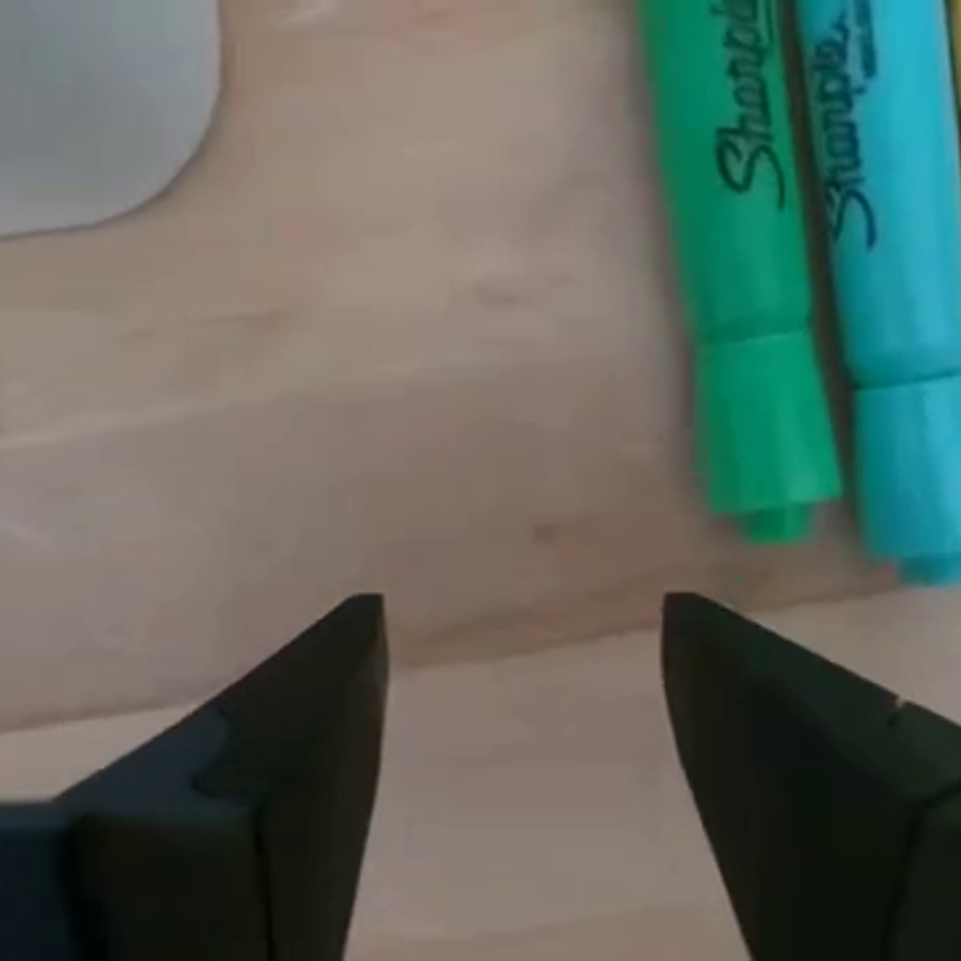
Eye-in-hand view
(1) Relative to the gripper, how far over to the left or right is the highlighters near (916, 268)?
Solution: 0.054 m to the right
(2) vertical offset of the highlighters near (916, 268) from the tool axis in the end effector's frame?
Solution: 0.044 m up
